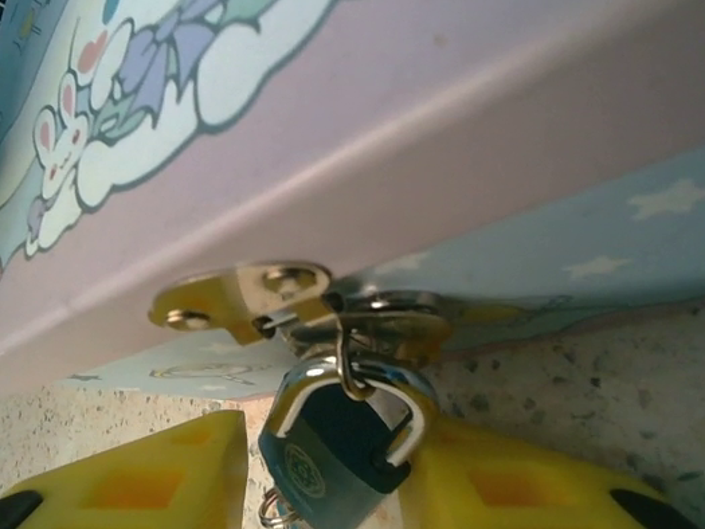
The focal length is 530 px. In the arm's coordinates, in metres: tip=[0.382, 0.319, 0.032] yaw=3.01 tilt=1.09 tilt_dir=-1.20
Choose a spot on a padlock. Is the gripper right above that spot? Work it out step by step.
Padlock: at (333, 457)
Where the gripper would land: (321, 436)
Error right in the image: about 0.013 m
Error up in the image: about -0.003 m
Image right, in the arm's axes = (cos(yaw), sin(yaw)) = (cos(3.01), sin(3.01)) = (-0.991, 0.131)
Image up, in the arm's axes = (-sin(yaw), cos(yaw)) = (-0.131, -0.991)
Move = error right * image right + error up * image up = 0.013 * (-0.991, 0.131) + (-0.003) * (-0.131, -0.991) = (-0.012, 0.005) m
Target = tip + move = (0.382, 0.319) + (-0.012, 0.005) = (0.370, 0.324) m
Length of the move = sqrt((-0.012)^2 + 0.005^2) = 0.013 m
Lined up (within 0.02 m)? 0.013 < 0.02, so yes
